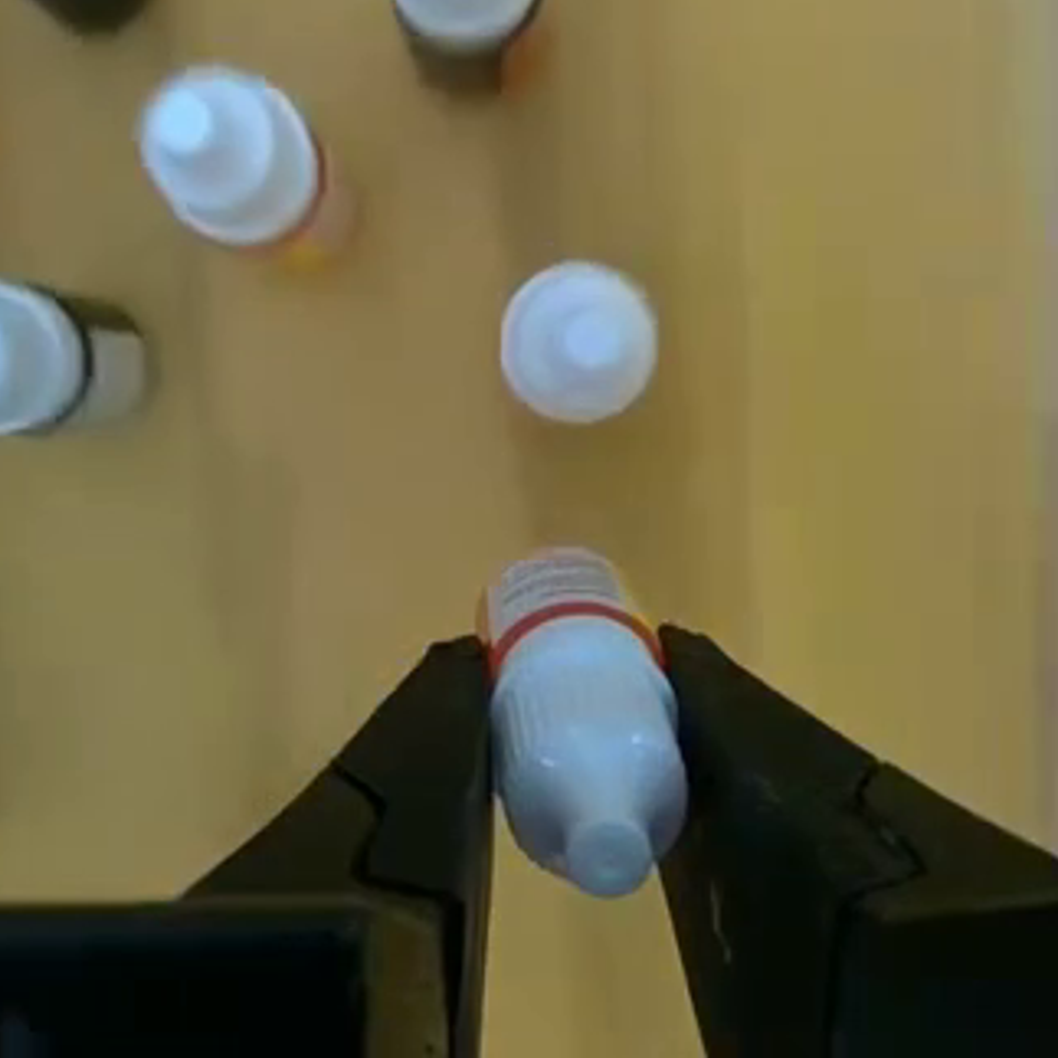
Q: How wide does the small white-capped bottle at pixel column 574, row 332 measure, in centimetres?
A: 1.6 cm
